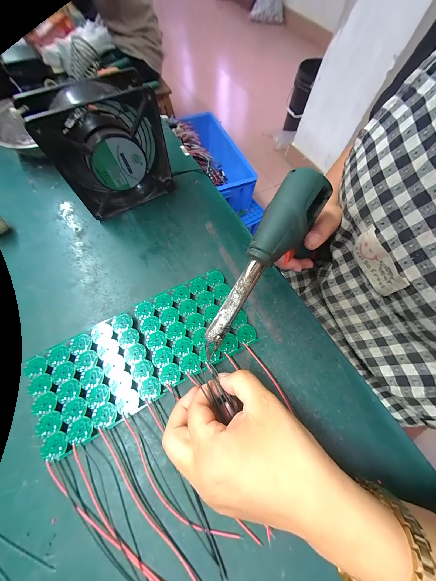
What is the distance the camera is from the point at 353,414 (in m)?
0.191

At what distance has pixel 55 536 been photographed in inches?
5.96

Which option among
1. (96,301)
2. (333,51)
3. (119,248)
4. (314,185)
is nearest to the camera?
(314,185)

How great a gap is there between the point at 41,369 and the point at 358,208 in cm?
33.8

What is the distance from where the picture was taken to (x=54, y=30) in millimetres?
419

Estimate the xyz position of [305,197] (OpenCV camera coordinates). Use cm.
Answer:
(7.0, -7.5, 15.7)

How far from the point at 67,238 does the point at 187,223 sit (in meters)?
0.158

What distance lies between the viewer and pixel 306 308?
0.758ft

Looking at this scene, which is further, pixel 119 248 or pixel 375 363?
pixel 119 248

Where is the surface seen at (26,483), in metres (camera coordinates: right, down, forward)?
(-0.160, 0.161, 0.163)

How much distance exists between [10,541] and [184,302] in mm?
226

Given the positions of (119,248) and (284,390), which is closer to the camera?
(284,390)

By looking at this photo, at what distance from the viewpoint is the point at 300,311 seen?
0.753ft

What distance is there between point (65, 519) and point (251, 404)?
0.577 ft

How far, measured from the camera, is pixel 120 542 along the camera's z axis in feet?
0.497

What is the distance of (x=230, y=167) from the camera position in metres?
0.954

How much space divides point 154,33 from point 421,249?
137.7cm

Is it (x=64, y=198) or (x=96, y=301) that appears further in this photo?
(x=64, y=198)

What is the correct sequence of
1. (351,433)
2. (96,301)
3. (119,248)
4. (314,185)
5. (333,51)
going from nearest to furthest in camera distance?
1. (314,185)
2. (351,433)
3. (96,301)
4. (119,248)
5. (333,51)

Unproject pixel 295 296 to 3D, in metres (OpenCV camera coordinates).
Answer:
(0.094, 0.008, 0.238)

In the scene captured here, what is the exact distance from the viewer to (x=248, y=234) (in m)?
0.270

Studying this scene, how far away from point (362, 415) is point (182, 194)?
34.5cm

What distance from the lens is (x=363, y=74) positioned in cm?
90.5
